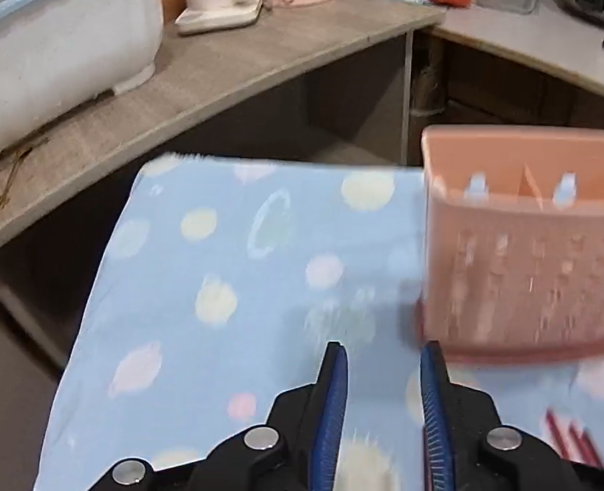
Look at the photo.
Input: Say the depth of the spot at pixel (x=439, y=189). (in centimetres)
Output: 19.0
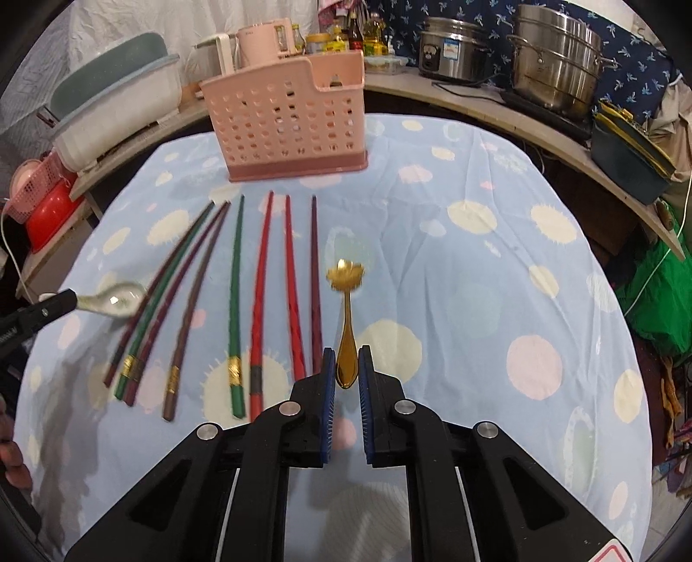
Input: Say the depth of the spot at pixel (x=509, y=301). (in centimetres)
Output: 17.6
